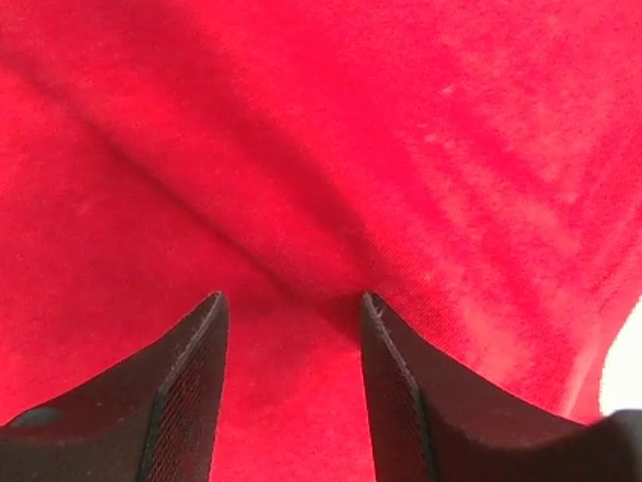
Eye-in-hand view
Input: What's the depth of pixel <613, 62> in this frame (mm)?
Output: 154mm.
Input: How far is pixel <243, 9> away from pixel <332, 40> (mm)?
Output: 21mm.
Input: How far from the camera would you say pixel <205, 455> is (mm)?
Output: 113mm.
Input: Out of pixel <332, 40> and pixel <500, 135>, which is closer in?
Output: Pixel <332, 40>.
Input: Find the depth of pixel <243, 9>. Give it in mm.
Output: 125mm.
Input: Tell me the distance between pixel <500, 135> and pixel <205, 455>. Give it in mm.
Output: 105mm.
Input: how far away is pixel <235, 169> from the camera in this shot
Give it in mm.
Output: 141mm.
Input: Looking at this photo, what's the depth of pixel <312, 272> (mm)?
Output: 157mm.
